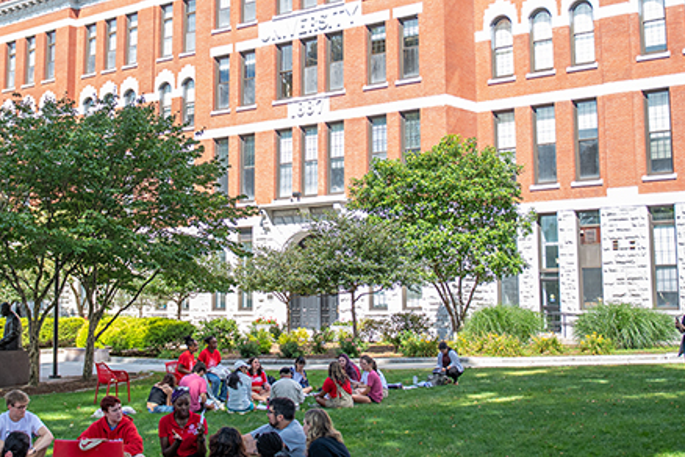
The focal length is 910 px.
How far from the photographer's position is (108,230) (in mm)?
20442

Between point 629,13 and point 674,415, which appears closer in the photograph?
point 674,415

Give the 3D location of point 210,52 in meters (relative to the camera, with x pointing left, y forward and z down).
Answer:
(6.05, 40.87, -8.05)

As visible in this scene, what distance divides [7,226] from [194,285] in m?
7.25

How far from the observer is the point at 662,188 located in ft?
105

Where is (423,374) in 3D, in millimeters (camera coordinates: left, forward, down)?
(-1932, 23014, 3552)

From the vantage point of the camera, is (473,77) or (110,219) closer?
(110,219)

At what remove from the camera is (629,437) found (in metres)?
12.4

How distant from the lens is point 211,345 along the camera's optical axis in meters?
19.8

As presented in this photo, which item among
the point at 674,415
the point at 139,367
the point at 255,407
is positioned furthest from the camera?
the point at 139,367

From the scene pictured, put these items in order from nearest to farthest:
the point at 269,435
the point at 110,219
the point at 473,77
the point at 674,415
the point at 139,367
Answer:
the point at 269,435 < the point at 674,415 < the point at 110,219 < the point at 139,367 < the point at 473,77

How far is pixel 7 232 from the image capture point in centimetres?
1993

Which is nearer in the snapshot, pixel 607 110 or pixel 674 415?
pixel 674 415

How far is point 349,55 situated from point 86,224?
19118 mm

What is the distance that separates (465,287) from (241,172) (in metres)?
11.6

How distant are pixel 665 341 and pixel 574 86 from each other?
10121 millimetres

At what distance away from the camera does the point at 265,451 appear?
25.8 feet

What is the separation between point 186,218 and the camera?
74.2ft

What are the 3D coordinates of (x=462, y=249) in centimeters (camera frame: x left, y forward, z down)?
(-390, 3071, 66)

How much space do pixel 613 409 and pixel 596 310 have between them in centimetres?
1503

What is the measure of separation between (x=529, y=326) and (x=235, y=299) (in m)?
15.5

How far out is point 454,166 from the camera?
3120cm

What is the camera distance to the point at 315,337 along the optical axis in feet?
107
